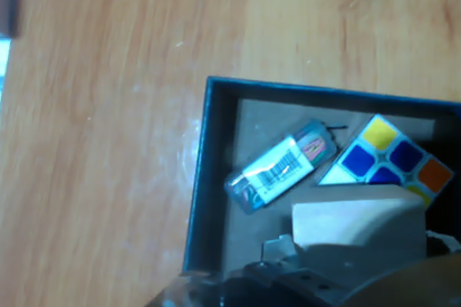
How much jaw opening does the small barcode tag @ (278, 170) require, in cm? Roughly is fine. 3 cm, roughly.
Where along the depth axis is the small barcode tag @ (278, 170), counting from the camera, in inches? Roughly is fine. Estimated at 11 in.
